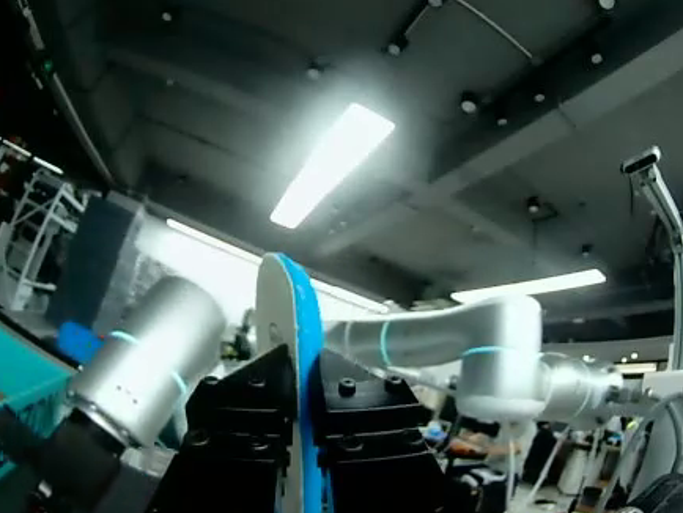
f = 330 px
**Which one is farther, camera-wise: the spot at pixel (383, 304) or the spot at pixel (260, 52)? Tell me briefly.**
the spot at pixel (383, 304)

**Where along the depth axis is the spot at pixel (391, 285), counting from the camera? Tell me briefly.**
It's 5.00 m away.

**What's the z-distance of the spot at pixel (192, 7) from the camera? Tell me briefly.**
About 1.61 m from the camera.

